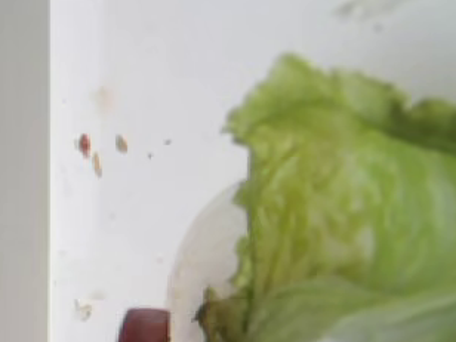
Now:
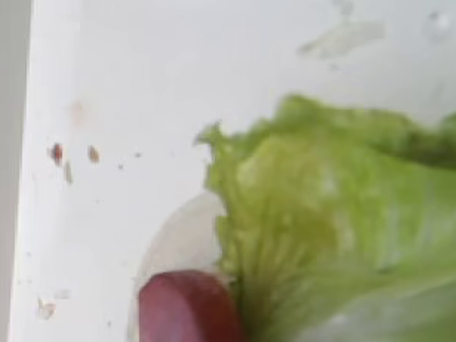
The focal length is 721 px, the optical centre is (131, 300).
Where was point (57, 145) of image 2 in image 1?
[83, 136]
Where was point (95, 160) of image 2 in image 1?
[123, 150]
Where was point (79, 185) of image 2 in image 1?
[108, 178]
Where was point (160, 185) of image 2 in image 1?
[192, 174]
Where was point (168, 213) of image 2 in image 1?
[202, 205]
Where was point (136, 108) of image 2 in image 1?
[163, 91]
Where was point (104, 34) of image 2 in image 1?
[124, 12]
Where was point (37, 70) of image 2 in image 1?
[59, 56]
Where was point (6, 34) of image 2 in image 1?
[23, 21]
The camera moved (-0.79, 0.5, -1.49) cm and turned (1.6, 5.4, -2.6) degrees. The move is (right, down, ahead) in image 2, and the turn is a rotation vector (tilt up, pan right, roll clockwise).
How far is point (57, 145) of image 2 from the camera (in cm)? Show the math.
Same point in image 1: (83, 136)
Lens distortion: small
Corrected for the turn = (83, 136) rotated by (-1.6, -5.4, 2.6) degrees = (22, 152)
Parallax in x = 22 − 57 = -35 px
Pixels from centre = 22 − 131 = -109 px
Depth = (focal length × move right − pixels from centre × move ahead) ÷ parallax = (721 × (-0.79) − (-109) × (-1.49)) ÷ (-35) = (-569.59 − 162.41) ÷ (-35) = -732 ÷ (-35) = 20.9 cm
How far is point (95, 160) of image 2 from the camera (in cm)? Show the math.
Same point in image 1: (123, 150)
Lens distortion: small
Corrected for the turn = (123, 150) rotated by (-1.6, -5.4, 2.6) degrees = (61, 168)
Parallax in x = 61 − 95 = -34 px
Pixels from centre = 61 − 131 = -70 px
Depth = (focal length × move right − pixels from centre × move ahead) ÷ parallax = (721 × (-0.79) − (-70) × (-1.49)) ÷ (-34) = (-569.59 − 104.3) ÷ (-34) = -673.89 ÷ (-34) = 19.8 cm
